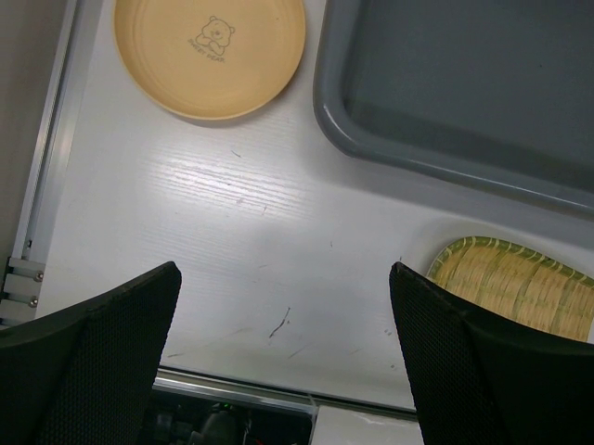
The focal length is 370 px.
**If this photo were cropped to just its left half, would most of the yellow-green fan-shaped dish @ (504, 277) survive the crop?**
No

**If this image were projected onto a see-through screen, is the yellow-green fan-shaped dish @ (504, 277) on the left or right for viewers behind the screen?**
Left

